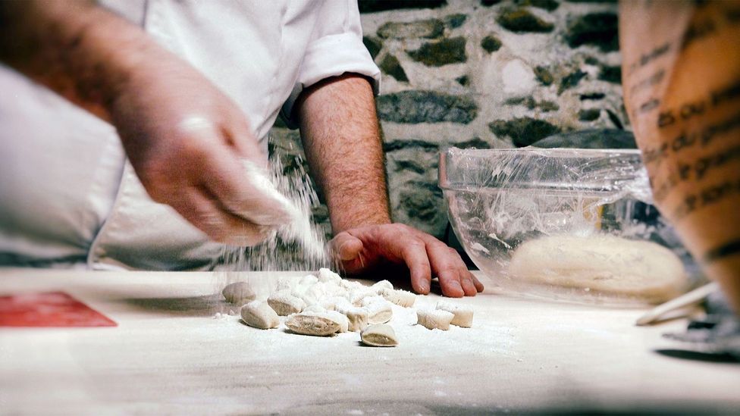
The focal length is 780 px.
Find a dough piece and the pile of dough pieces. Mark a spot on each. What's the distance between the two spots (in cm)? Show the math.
Dough piece: pixel (600, 265), depth ≈ 66.9 cm
Pile of dough pieces: pixel (338, 307), depth ≈ 71.0 cm
Offset across the image ≈ 23.1 cm
Depth offset = 71.0 - 66.9 = 4.1 cm
Straight-line distance = √(offset across the image² + depth offset²) = √(23.1² + 4.1²) = 23.5 cm
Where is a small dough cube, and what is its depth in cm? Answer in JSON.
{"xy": [312, 324], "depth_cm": 65.4}
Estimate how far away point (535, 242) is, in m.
0.78
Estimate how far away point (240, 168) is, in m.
0.54
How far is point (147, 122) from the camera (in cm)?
48.2
